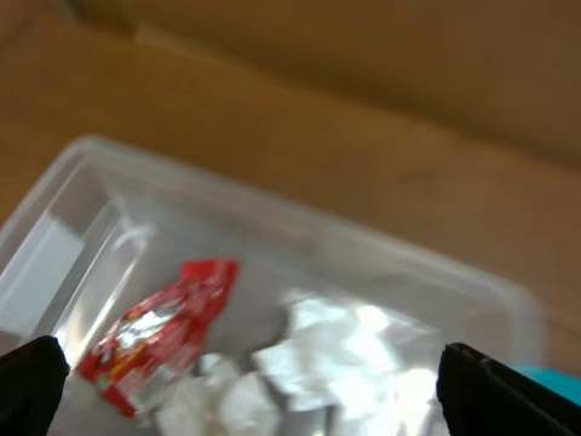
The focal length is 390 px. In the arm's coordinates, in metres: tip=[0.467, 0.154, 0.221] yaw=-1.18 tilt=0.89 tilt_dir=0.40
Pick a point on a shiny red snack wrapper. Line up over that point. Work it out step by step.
Shiny red snack wrapper: at (145, 353)
Going straight down, the gripper lands at: (253, 386)
Error right in the image ≈ -0.080 m
Error up in the image ≈ 0.022 m
Image right, in the arm's axes = (cos(yaw), sin(yaw)) = (cos(-1.18), sin(-1.18)) = (0.381, -0.925)
Image up, in the arm's axes = (-sin(yaw), cos(yaw)) = (0.925, 0.381)
Move = error right * image right + error up * image up = -0.080 * (0.381, -0.925) + 0.022 * (0.925, 0.381) = (-0.010, 0.082) m
Goal = tip + move = (0.467, 0.154) + (-0.010, 0.082) = (0.457, 0.236) m
Length of the move = sqrt((-0.010)^2 + 0.082^2) = 0.083 m
Lined up before moving (within 0.02 m)? 0.083 >= 0.02, so no
